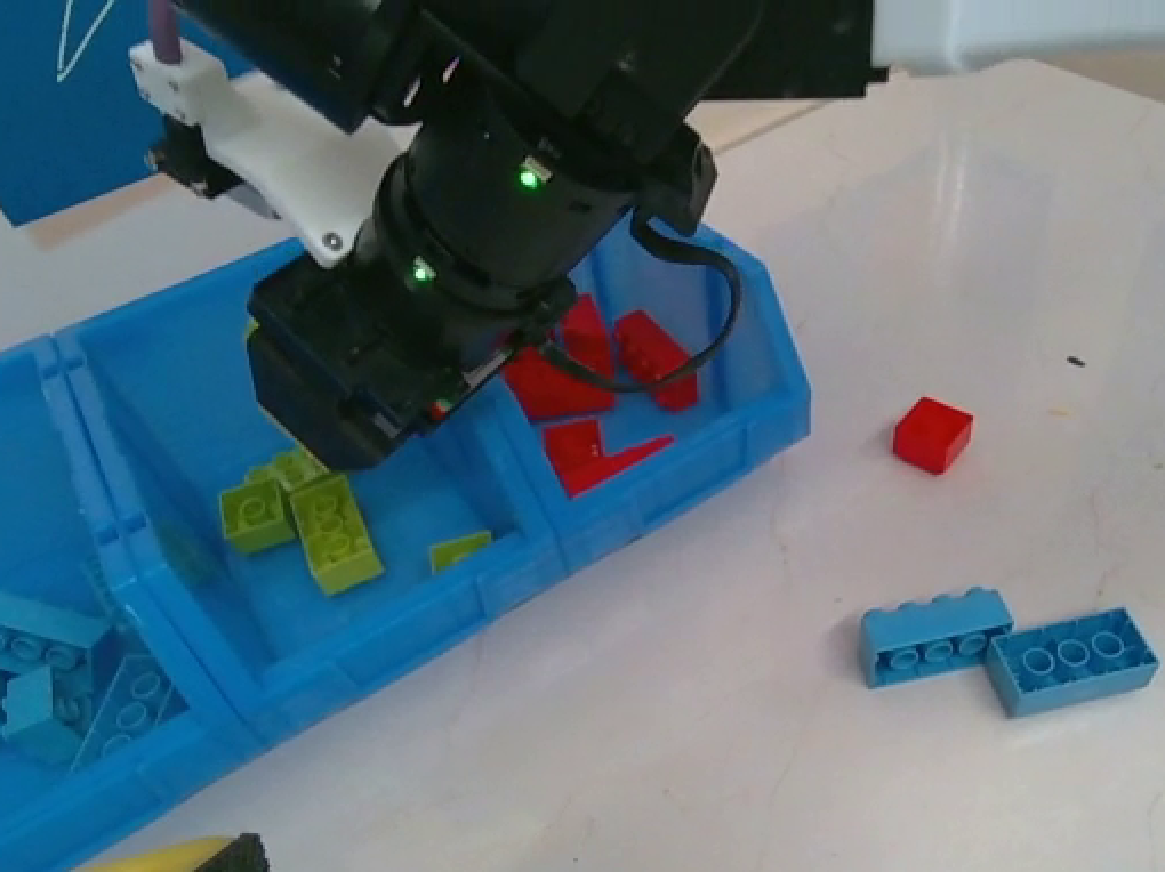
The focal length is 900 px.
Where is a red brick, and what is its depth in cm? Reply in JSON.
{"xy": [933, 432], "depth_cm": 48.0}
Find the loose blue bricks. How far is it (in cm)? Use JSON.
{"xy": [1006, 654], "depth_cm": 39.8}
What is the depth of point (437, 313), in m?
0.27
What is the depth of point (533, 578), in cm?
42.1
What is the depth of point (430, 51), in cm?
21.3
